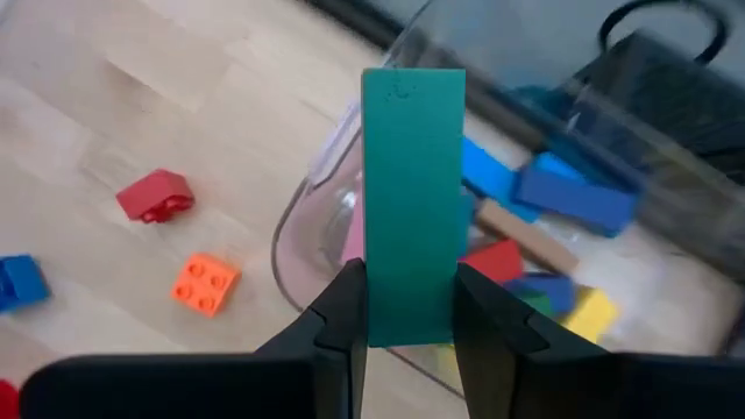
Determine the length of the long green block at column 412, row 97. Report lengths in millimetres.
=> 66 mm.
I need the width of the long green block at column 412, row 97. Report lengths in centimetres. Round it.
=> It's about 2 cm across.
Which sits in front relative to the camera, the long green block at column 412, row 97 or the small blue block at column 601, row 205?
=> It's the long green block.
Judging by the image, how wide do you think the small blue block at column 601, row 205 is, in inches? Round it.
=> It measures about 1 in.
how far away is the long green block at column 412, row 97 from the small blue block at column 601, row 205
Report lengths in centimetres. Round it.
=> It's about 21 cm.
